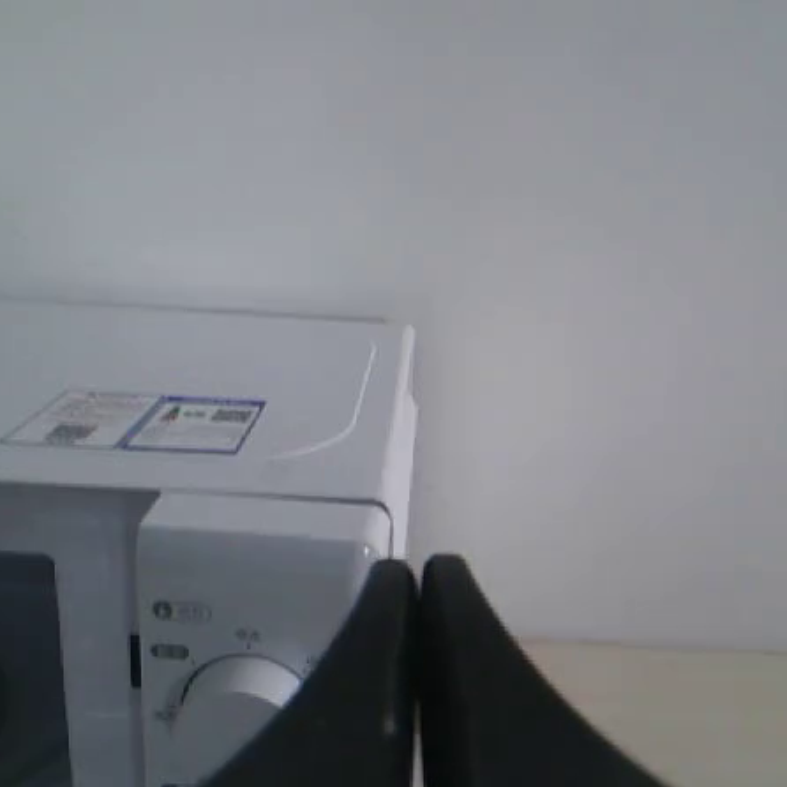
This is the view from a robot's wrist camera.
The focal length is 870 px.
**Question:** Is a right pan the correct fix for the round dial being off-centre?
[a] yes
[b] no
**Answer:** [b] no

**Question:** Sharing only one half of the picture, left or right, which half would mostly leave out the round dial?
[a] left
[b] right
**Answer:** [b] right

